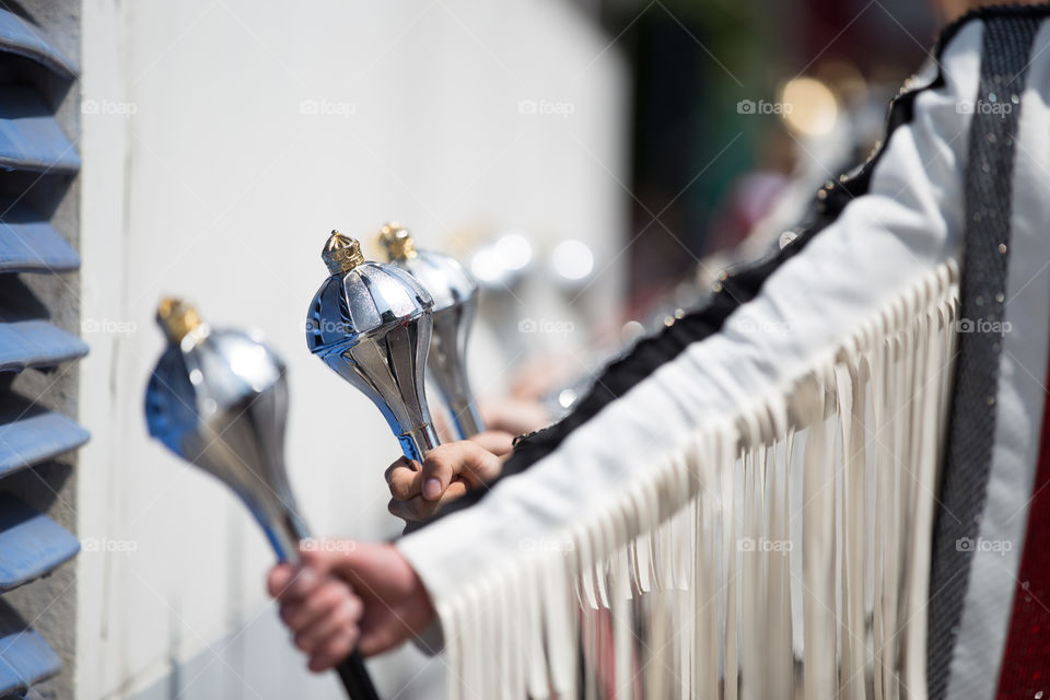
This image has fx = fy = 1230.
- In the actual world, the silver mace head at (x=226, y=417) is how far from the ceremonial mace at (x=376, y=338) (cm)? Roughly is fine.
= 15
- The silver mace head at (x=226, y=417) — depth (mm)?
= 884
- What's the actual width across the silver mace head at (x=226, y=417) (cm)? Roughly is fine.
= 10
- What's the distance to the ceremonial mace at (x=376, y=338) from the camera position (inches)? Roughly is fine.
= 32
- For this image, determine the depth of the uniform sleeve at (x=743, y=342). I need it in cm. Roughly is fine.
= 84
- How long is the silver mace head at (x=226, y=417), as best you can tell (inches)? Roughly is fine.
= 8
